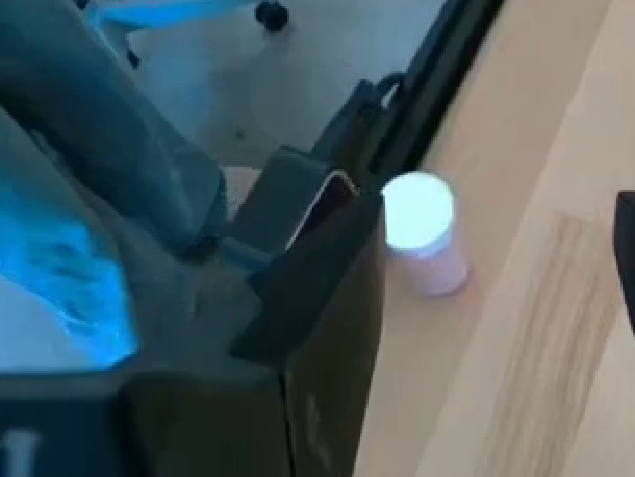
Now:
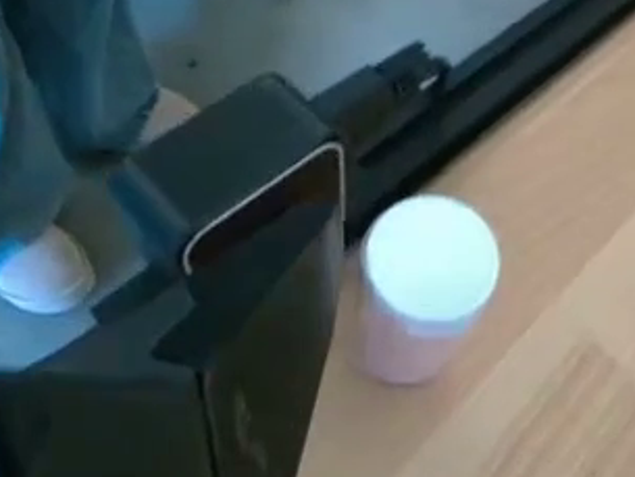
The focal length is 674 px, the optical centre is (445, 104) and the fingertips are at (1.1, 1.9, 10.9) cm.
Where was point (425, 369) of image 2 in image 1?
[458, 279]
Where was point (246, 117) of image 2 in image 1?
[276, 184]
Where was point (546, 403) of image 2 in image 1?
[546, 269]
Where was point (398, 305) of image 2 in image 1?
[421, 252]
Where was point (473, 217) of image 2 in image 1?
[431, 179]
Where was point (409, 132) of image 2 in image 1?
[392, 132]
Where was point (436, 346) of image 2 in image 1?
[459, 264]
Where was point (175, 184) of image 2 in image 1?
[257, 239]
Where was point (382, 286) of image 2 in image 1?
[401, 244]
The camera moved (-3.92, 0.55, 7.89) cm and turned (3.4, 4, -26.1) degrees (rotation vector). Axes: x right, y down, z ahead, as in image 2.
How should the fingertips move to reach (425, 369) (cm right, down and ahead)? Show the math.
Match in image 1: (458, 279)
Lens distortion: small
Without the rotation = (458, 279) rotated by (-3.4, -4, 26.1) degrees = (323, 299)
Parallax in x = 323 − 425 = -102 px
Pixels from centre = 323 − 445 = -122 px
Depth = (focal length × move right − pixels from centre × move ahead) / parallax = (674 × (-3.92) − (-122) × 7.89) / (-102) = (-2642.08 − (-962.58)) / (-102) = -1679.5 / (-102) = 16.5 cm
Right of the camera = (x − centre x) × depth / focal length = (425 − 445) × 16.5 / 674 = -0.5 cm
Down from the camera = (y − centre y) × depth / focal length = (369 − 104) × 16.5 / 674 = 6.5 cm
Offset = (right, down, depth) − fingertips = (-0.5, 6.5, 16.5) − (1.1, 1.9, 10.9) = (-1.6, 4.6, 5.6) cm
Between the fingers? no
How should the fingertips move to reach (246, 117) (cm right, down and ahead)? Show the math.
Match in image 1: (276, 184)
Lens distortion: small
Without the rotation = (276, 184) rotated by (-3.4, -4, 26.1) degrees = (198, 130)
Parallax in x = 198 − 246 = -48 px
Pixels from centre = 198 − 445 = -247 px
Depth = (focal length × move right − pixels from centre × move ahead) / parallax = (674 × (-3.92) − (-247) × 7.89) / (-48) = (-2642.08 − (-1948.83)) / (-48) = -693.25 / (-48) = 14.4 cm
Right of the camera = (x − centre x) × depth / focal length = (246 − 445) × 14.4 / 674 = -4.3 cm
Down from the camera = (y − centre y) × depth / focal length = (117 − 104) × 14.4 / 674 = 0.3 cm
Offset = (right, down, depth) − fingertips = (-4.3, 0.3, 14.4) − (1.1, 1.9, 10.9) = (-5.4, -1.6, 3.5) cm
Between the fingers? no
